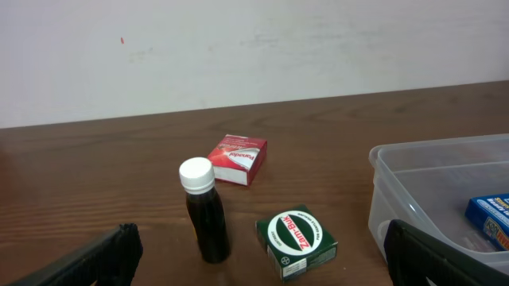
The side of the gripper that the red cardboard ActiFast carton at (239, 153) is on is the left.
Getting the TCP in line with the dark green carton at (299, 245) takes 4.2 cm to the right and 12.7 cm down.
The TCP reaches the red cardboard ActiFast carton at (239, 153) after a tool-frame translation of 2.5 cm to the left, 10.8 cm down and 26.2 cm forward.
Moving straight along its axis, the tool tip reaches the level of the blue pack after 13.3 cm.
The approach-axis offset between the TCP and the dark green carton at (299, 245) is 11.1 cm.
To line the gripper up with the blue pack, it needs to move 23.5 cm to the right.
